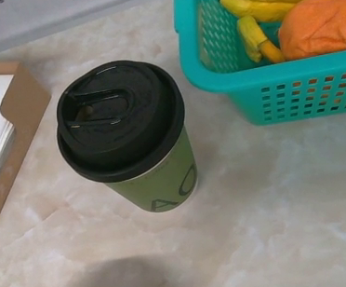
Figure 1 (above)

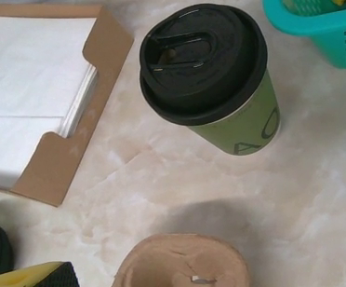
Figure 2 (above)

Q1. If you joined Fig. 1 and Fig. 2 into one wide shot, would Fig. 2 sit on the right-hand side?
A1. No.

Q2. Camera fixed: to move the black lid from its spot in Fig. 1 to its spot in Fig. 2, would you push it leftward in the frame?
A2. No.

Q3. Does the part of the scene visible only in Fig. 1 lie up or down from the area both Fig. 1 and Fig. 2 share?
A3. Up.

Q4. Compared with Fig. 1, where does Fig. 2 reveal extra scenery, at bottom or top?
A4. Bottom.

